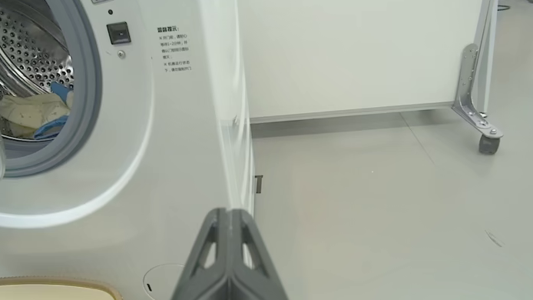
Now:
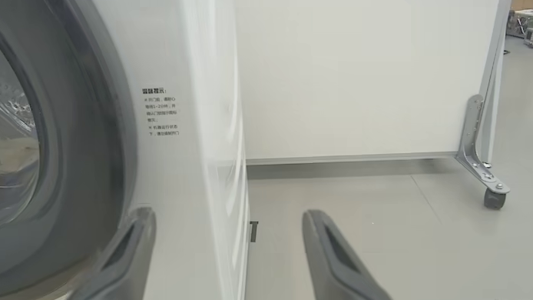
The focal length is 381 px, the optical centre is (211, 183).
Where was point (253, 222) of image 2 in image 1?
[257, 176]
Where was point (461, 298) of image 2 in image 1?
[455, 233]
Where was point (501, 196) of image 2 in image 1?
[495, 141]
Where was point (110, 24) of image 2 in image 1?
out of view
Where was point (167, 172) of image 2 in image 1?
[181, 107]
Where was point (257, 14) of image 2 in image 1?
out of view
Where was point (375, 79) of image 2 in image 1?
[372, 32]
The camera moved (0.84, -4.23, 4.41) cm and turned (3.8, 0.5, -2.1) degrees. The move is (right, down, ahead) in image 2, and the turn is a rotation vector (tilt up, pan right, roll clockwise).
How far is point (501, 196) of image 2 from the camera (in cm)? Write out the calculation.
Match in image 1: (495, 141)
Lens distortion: too large to triangulate
Estimated depth ≈ 79.1 cm
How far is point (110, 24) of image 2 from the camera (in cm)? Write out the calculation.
Match in image 1: out of view, so can't triangulate
Estimated depth ≈ 28.5 cm
